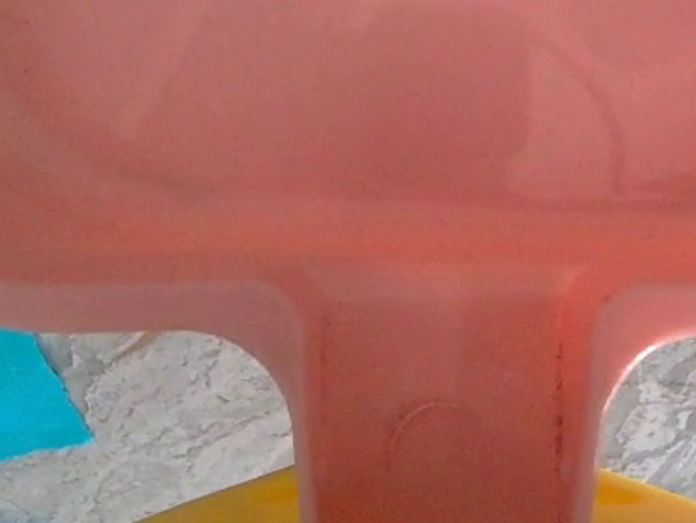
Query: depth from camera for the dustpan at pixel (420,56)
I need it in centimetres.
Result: 9.1 centimetres
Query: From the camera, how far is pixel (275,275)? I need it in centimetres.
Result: 6.3 centimetres
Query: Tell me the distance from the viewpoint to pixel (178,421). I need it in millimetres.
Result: 187 millimetres
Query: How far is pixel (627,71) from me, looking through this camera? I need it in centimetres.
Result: 8.9 centimetres
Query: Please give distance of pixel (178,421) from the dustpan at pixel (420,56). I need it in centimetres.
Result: 12.6 centimetres
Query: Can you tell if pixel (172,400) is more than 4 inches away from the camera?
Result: Yes
